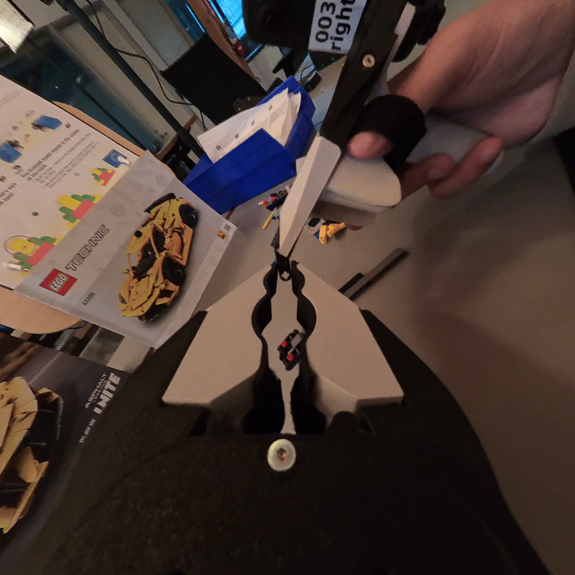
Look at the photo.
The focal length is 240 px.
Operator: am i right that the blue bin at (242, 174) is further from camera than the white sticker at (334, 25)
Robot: Yep
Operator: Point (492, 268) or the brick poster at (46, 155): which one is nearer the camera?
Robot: The closer one is point (492, 268).
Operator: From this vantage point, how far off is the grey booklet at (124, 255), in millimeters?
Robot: That's 347 mm.
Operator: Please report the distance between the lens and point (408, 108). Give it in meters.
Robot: Around 0.118 m.
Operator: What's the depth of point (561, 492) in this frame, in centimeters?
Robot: About 10.5 cm from the camera.
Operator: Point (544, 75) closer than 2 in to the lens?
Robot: Nope
